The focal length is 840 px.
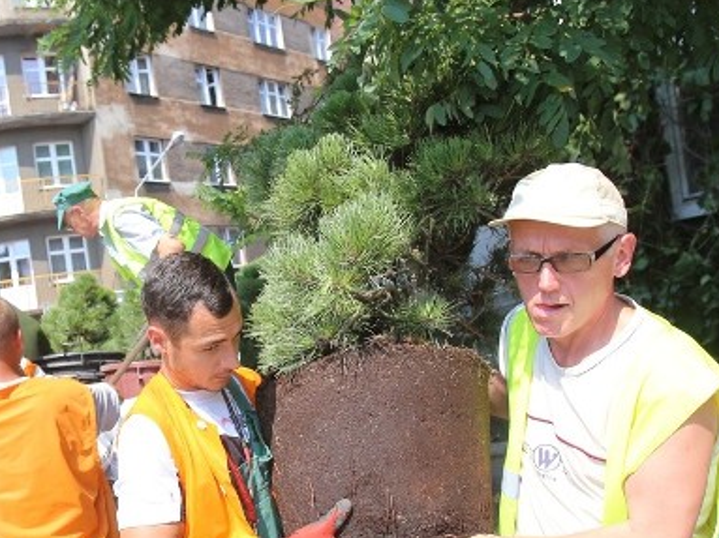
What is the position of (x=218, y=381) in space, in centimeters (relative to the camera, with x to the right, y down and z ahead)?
(-34, 27, 199)

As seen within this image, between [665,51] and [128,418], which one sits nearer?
[128,418]

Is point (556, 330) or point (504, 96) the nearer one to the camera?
point (556, 330)

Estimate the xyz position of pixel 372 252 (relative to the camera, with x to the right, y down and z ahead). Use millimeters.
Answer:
(23, -36, 2026)

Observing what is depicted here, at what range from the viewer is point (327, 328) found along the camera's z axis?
77.3 inches

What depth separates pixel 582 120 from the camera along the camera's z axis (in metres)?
2.83

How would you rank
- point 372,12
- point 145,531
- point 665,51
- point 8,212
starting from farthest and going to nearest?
1. point 8,212
2. point 665,51
3. point 372,12
4. point 145,531

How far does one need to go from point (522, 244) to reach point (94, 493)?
158 cm

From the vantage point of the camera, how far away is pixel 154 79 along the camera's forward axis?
87.6 ft

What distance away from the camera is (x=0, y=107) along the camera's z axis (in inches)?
1048

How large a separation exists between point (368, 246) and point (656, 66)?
4.33 feet

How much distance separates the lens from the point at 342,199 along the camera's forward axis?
221 cm

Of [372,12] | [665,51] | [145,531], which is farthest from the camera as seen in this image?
[665,51]

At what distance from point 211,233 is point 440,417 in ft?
5.18

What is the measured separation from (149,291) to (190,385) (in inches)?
10.3

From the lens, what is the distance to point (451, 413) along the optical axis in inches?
75.0

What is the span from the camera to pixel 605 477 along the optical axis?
182 cm

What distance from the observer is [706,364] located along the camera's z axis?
1.80 metres

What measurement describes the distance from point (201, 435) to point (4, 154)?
27.8 metres

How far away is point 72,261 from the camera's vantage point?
90.6 feet

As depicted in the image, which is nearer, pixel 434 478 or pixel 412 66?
pixel 434 478

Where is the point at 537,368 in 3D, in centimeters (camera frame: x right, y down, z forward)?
(40, 24, 204)

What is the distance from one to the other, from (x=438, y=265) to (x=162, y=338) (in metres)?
0.84
